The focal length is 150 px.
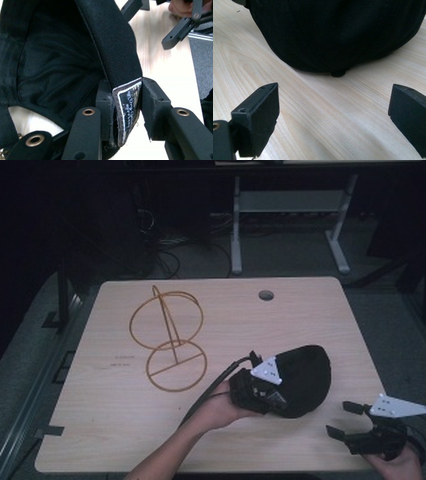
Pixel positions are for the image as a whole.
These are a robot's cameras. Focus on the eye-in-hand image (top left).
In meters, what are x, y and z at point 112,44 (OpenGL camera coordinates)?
(0.004, 0.022, -0.088)

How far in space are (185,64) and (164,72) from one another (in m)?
0.041

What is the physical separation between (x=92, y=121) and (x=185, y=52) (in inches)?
9.09

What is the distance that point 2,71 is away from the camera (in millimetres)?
187

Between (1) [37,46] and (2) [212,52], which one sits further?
(2) [212,52]

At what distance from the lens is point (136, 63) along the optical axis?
0.097 m

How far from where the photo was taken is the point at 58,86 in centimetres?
19.1

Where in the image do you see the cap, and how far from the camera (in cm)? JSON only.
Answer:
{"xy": [55, 56], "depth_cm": 21.3}

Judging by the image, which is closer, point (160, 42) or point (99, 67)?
point (99, 67)

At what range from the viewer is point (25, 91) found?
0.187 m

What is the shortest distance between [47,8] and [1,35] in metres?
0.074

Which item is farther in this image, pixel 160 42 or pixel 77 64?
pixel 160 42

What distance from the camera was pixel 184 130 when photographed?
57mm

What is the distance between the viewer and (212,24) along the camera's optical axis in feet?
4.139

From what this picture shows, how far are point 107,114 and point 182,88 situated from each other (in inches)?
6.60

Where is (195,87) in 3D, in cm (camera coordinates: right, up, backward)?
(13.2, -1.1, -20.5)

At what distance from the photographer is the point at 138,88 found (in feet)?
0.312

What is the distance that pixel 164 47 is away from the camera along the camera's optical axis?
17.9cm
